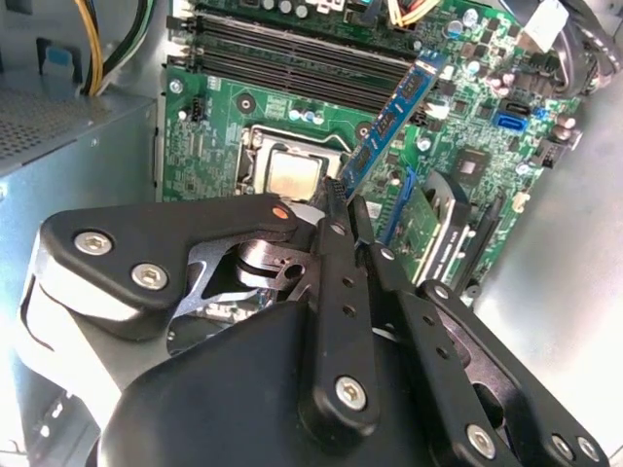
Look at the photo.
[request] In terms of depth, which comes first from the camera: the memory stick at (391, 116) or the point at (282, 446)?
[reply] The point at (282, 446)
[request] If I'm looking through this camera, how far away is the point at (274, 116)? [cm]
[reply] 24.1 centimeters
[request] Please determine how far apart the point at (517, 416) and the memory stick at (391, 116) are. [cm]
[reply] 11.4 centimeters
